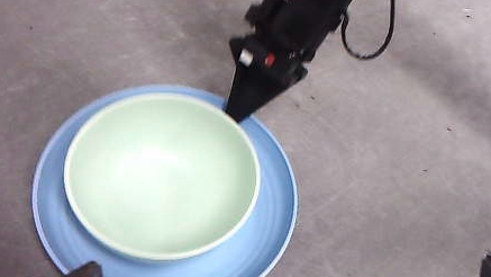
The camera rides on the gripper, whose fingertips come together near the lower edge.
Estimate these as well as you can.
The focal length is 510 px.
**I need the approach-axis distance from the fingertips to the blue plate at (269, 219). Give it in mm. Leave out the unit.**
294

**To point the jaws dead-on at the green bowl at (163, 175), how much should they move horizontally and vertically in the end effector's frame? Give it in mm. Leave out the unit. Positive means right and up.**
(-116, -107)

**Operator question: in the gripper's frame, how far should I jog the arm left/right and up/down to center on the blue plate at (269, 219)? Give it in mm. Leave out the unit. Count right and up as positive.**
(-23, -143)

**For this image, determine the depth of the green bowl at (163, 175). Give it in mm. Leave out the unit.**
451

